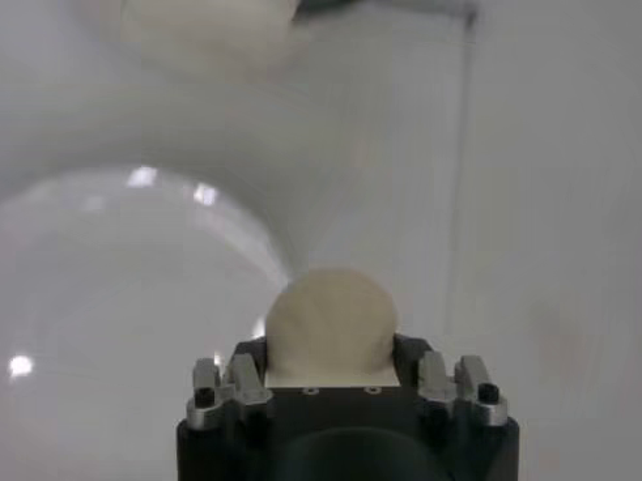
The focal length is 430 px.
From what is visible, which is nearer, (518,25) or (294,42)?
(294,42)

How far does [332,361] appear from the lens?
0.707 ft

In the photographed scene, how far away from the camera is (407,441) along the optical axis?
0.132 m

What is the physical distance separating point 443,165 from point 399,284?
0.154 meters

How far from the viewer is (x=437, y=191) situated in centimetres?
52.0

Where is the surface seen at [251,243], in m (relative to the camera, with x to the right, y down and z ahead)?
(-0.067, 0.003, 0.413)

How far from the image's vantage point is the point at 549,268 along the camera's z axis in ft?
1.442

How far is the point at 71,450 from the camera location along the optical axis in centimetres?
35.6

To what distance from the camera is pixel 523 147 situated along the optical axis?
1.554ft

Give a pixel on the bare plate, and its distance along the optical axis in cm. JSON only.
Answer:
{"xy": [73, 353], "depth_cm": 35.7}

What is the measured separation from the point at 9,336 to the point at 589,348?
502 mm

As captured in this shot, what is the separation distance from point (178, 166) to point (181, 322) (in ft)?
0.471

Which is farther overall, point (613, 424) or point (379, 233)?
point (379, 233)

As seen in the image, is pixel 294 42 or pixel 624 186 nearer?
pixel 624 186

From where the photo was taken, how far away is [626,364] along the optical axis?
371mm

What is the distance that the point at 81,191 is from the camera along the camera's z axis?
0.345m

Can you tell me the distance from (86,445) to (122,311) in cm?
11.8

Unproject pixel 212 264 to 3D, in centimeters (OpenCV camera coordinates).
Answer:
(-10.2, 2.3, 40.4)
